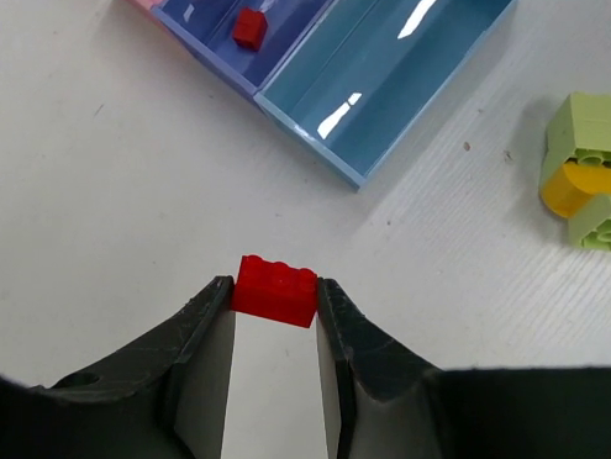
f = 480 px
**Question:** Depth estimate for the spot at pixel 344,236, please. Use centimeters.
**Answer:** 32.4 cm

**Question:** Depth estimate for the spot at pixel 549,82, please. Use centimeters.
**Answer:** 31.4 cm

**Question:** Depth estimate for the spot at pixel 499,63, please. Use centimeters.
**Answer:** 31.6 cm

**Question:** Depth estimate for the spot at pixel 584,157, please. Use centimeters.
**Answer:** 27.9 cm

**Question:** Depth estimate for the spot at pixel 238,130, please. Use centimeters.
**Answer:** 32.9 cm

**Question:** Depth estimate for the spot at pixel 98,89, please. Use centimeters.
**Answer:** 33.7 cm

